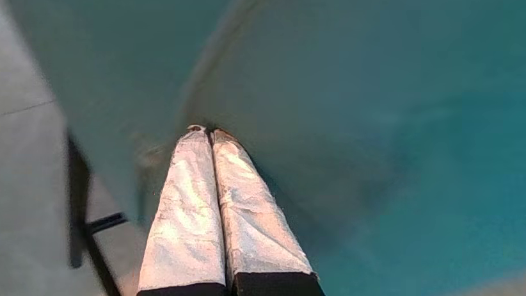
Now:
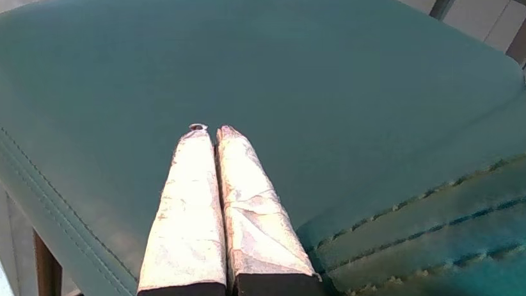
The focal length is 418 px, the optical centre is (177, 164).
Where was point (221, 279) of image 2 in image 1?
on the gripper
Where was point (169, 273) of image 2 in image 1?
on the gripper
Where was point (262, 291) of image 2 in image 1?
on the gripper
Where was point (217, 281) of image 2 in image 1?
on the gripper
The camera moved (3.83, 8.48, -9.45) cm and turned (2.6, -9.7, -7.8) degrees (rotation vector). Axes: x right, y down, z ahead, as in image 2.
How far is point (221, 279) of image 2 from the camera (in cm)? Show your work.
Match in image 1: it moves with the camera, so can't triangulate
Depth by eye: about 8.1 cm
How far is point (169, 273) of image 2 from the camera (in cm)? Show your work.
Match in image 1: it moves with the camera, so can't triangulate
Depth by eye: about 8.2 cm
